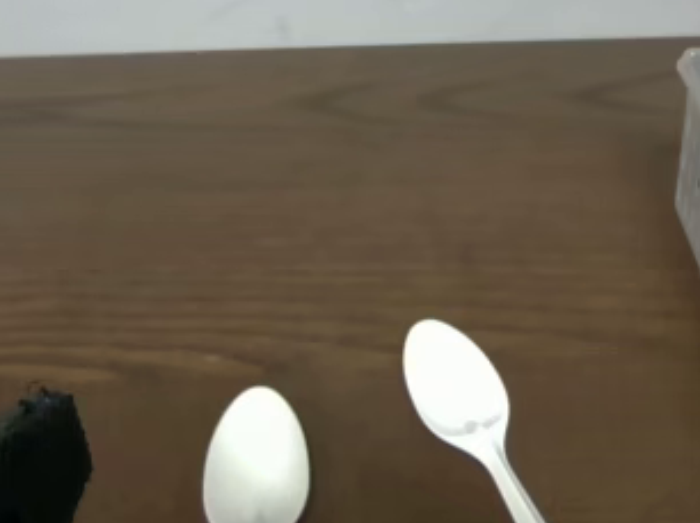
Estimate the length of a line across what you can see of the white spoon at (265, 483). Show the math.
True size ≈ 3.7 cm
Opposite edges: (204, 483), (307, 483)
Apparent size = 307 - 204 = 103 px
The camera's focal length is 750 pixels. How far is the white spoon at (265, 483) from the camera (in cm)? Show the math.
Depth = focal length · true size / apparent size = 750 · 3.7 / 103 = 26.9 cm
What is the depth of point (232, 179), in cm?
44.9
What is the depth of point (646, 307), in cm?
35.5
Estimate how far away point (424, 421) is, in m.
0.298
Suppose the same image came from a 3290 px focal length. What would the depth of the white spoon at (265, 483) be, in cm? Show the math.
Depth = focal length · true size / apparent size = 3290 · 3.7 / 103 = 118.2 cm
